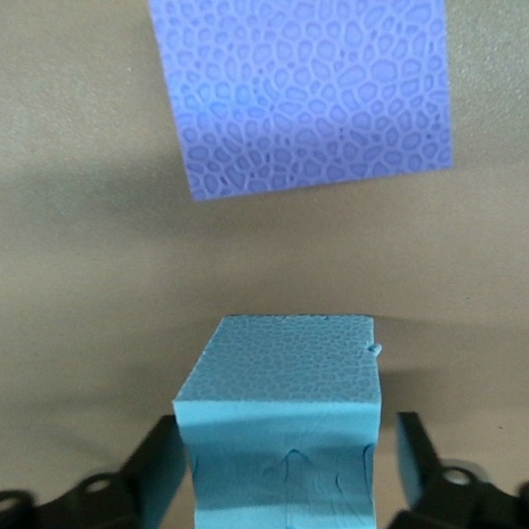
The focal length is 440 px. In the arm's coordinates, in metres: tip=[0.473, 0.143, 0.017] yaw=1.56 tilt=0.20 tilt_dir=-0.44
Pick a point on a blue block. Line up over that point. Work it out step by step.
Blue block: at (278, 445)
Going straight down, the gripper lands at: (291, 435)
Gap right in the image ≈ 0.003 m
Gap up in the image ≈ 0.026 m (measured parallel to the ground, though from here the point appears below the landing spot)
Image right, in the arm's axes = (cos(yaw), sin(yaw)) = (cos(1.56), sin(1.56)) = (0.011, 1.000)
Image up, in the arm's axes = (-sin(yaw), cos(yaw)) = (-1.000, 0.011)
Move = gap right · image right + gap up · image up = 0.003 · (0.011, 1.000) + 0.026 · (-1.000, 0.011) = (-0.026, 0.003) m
Goal = tip + move = (0.473, 0.143) + (-0.026, 0.003) = (0.447, 0.146) m
Distance to move = √((-0.026)² + 0.003²) = 0.026 m
Lined up to begin with (within 0.02 m)? 0.026 ≥ 0.02, so no
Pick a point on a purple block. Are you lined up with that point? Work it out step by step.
Purple block: at (308, 91)
Going straight down, the gripper lands at: (291, 435)
Gap right in the image ≈ 0.010 m
Gap up in the image ≈ 0.118 m
Image right, in the arm's axes = (cos(yaw), sin(yaw)) = (cos(1.56), sin(1.56)) = (0.011, 1.000)
Image up, in the arm's axes = (-sin(yaw), cos(yaw)) = (-1.000, 0.011)
Move = gap right · image right + gap up · image up = 0.010 · (0.011, 1.000) + 0.118 · (-1.000, 0.011) = (-0.118, 0.011) m
Goal = tip + move = (0.473, 0.143) + (-0.118, 0.011) = (0.355, 0.154) m
Distance to move = √((-0.118)² + 0.011²) = 0.119 m
Lined up (within 0.02 m)? 0.119 ≥ 0.02, so no
